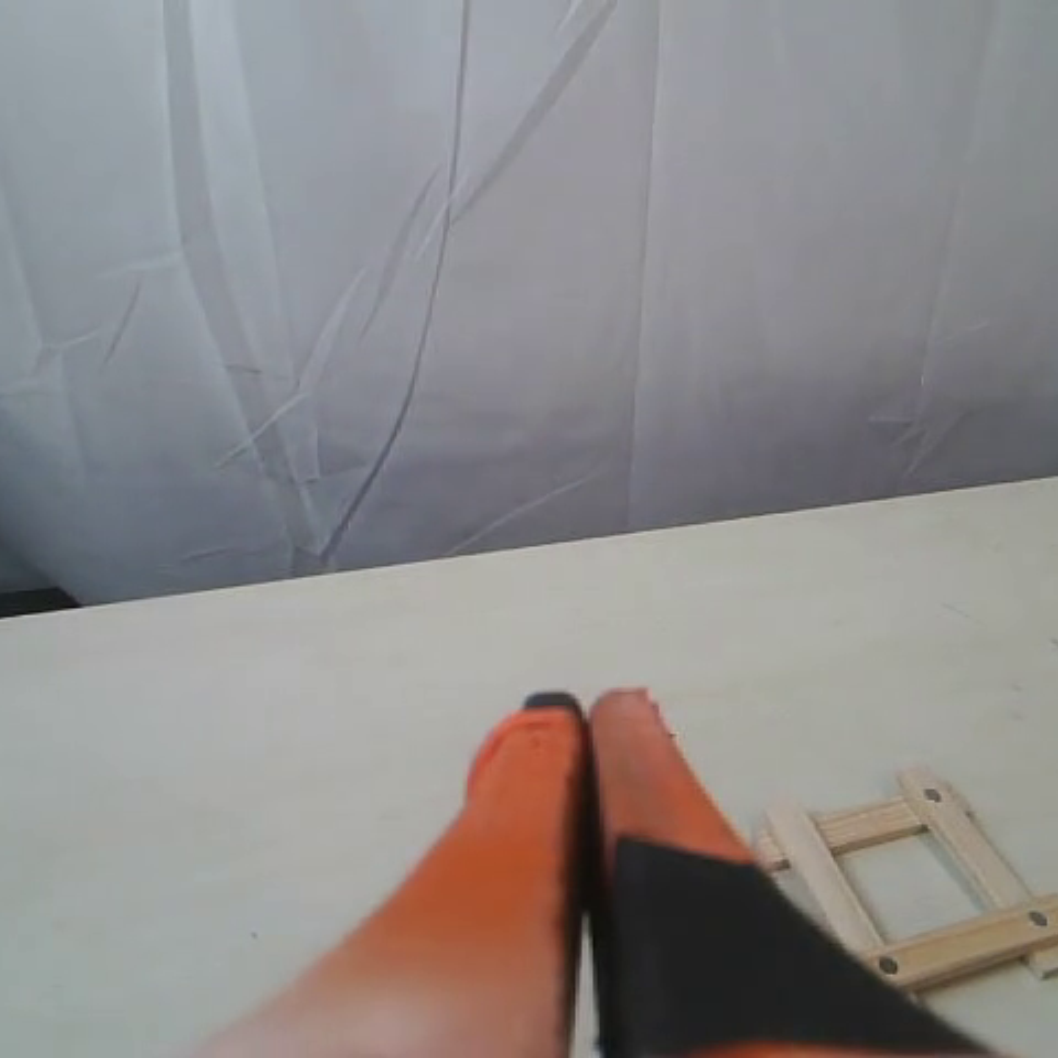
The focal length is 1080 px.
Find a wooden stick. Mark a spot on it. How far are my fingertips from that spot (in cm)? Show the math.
Where the fingertips would meet: pixel (594, 768), depth: about 12.0 cm
Wooden stick: pixel (810, 858), depth: about 49.7 cm
Forward = object depth - fingertip depth = 49.7 - 12.0 = 37.7 cm
Right of the fingertips: about 10.3 cm
Down from the fingertips: about 14.1 cm
Total distance = sqrt(forward^2 + right^2 + down^2) = sqrt(37.7^2 + 10.3^2 + 14.1^2) = 41.5 cm
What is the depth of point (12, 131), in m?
0.641
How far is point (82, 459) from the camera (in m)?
0.760
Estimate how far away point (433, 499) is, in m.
0.843
